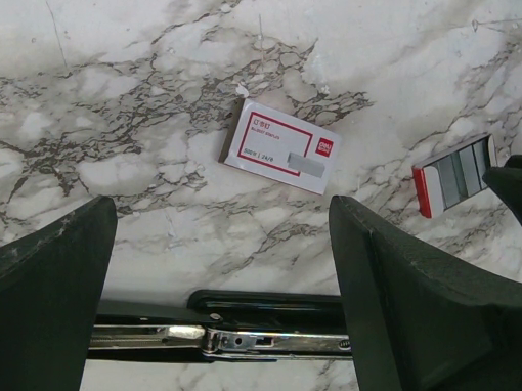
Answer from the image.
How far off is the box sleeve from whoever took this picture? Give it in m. 0.259
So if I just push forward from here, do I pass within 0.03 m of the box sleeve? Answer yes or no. No
